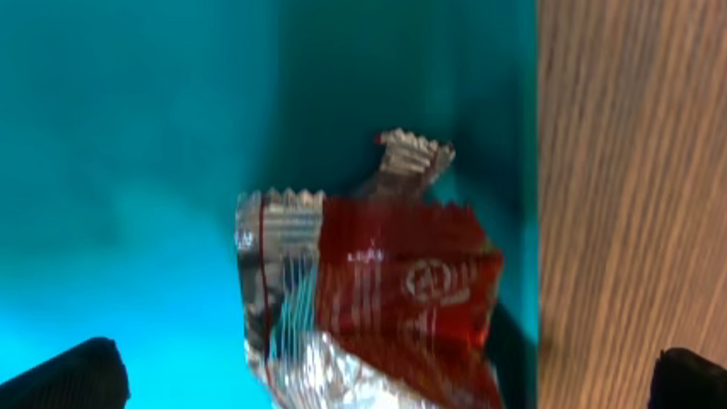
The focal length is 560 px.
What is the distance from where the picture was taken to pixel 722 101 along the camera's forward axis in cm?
14.4

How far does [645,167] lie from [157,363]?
0.142 m

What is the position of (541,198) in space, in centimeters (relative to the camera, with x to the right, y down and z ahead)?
(4.8, -0.2, 14.9)

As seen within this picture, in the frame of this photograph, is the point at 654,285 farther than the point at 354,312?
Yes

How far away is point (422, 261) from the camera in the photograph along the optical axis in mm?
106

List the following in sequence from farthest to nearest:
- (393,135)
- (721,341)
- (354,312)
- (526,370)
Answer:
(721,341)
(526,370)
(393,135)
(354,312)

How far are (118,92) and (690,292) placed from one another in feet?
0.596

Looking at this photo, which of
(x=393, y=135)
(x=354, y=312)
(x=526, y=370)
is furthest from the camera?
(x=526, y=370)

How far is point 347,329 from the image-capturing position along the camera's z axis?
10.4 centimetres

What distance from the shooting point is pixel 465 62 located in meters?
0.116

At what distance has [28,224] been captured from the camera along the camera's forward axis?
122mm

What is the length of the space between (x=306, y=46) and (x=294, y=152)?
2.4 centimetres

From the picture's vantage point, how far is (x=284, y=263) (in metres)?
0.104

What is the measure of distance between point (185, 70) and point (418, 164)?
54 millimetres

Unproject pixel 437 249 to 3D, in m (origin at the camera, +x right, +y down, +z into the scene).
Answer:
(0.014, 0.009, 0.107)

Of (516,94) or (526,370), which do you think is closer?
(516,94)

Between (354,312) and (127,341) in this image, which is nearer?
(354,312)

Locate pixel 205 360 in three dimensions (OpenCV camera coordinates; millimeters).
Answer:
(-42, 41, 152)

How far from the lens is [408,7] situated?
11.1cm

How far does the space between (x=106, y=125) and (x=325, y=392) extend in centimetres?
6.8

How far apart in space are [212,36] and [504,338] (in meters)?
0.110

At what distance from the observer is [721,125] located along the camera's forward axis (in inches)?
5.81

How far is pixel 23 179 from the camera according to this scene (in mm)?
116
